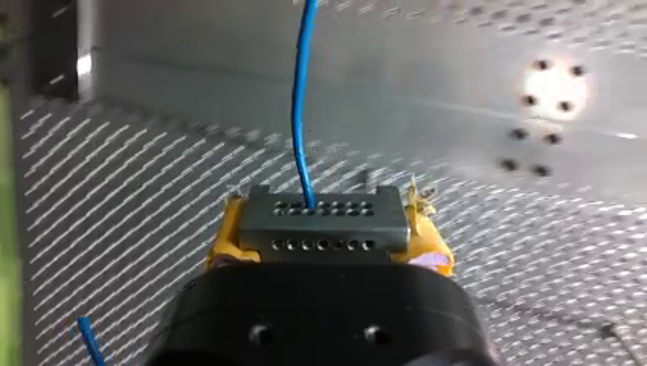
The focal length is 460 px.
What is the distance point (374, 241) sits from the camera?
11.6 cm

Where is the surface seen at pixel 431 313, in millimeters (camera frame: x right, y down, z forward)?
(18, 21, 76)

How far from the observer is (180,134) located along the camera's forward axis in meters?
0.453

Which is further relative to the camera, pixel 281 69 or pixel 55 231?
pixel 55 231

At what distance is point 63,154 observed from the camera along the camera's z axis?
47.2 cm

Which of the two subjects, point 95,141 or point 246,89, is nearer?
point 246,89

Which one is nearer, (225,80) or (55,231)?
(225,80)

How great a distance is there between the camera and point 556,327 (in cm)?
48.0

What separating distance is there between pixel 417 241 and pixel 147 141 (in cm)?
39.7

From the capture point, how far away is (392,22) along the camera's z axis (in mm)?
399

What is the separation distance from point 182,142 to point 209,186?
0.169 feet

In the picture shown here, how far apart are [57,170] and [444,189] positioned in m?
0.397

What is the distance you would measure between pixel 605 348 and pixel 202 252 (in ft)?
1.440

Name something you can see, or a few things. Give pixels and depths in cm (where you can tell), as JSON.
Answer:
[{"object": "dark grey connector", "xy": [319, 221], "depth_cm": 11.6}, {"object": "blue cable", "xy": [298, 99]}]

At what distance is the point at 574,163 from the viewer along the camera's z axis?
0.424 meters

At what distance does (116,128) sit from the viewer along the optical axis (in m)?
0.457

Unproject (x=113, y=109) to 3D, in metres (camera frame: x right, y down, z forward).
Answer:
(-0.205, -0.078, 0.451)

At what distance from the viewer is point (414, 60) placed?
0.408 metres
